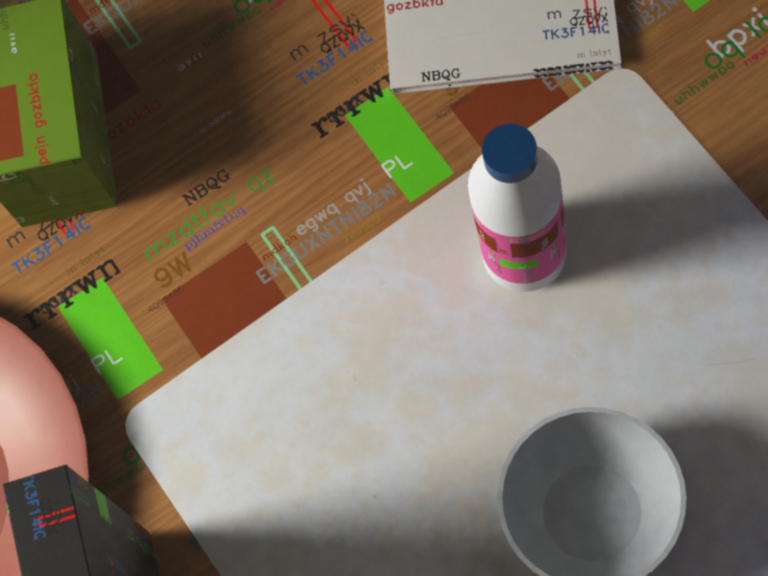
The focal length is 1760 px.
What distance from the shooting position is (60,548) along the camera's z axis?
2.955ft

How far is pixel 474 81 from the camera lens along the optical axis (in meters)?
1.15

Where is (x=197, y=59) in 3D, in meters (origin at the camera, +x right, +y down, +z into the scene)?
(-0.125, -0.154, 1.184)

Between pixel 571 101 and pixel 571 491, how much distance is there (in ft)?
0.84

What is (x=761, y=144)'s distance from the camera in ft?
3.65

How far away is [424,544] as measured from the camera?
1.05 meters

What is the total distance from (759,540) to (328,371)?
27.9cm

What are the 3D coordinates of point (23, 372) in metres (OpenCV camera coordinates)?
(-0.226, 0.053, 1.106)

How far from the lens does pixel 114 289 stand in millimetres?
1136

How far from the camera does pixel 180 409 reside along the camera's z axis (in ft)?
3.62

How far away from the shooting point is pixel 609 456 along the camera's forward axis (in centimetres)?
104.8

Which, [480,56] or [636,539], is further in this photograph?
[480,56]

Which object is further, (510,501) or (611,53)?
(611,53)

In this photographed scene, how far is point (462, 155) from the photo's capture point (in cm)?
113.6

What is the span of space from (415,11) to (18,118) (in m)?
0.27

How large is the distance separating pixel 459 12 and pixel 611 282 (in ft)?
0.69
